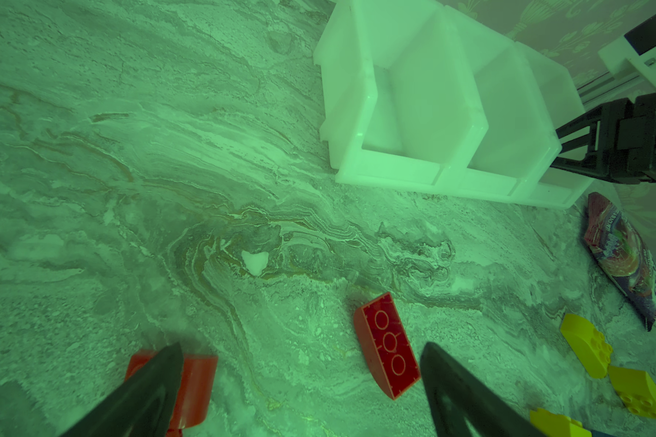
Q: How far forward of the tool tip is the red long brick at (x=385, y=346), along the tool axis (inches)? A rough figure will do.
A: 3
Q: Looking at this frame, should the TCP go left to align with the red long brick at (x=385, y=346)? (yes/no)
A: No
